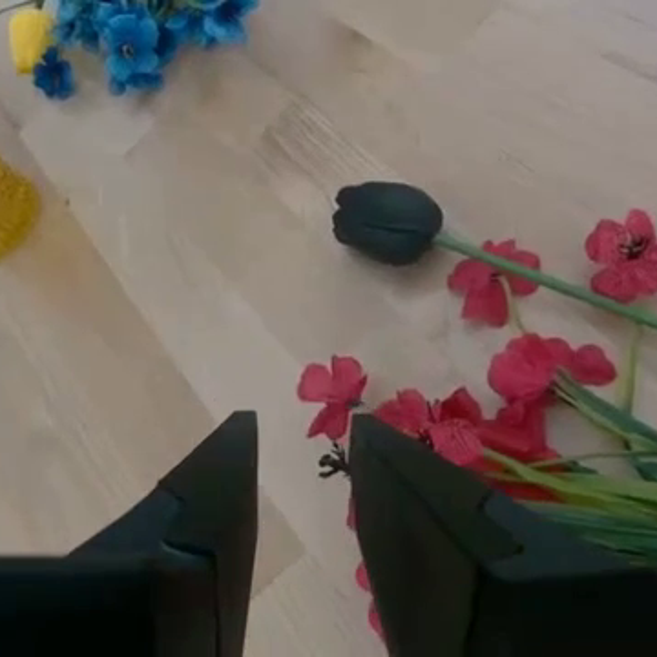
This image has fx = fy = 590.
### how far is the hand from the dark bud located at (x=387, y=219) at the finger tips
A rough figure will do.
about 154mm

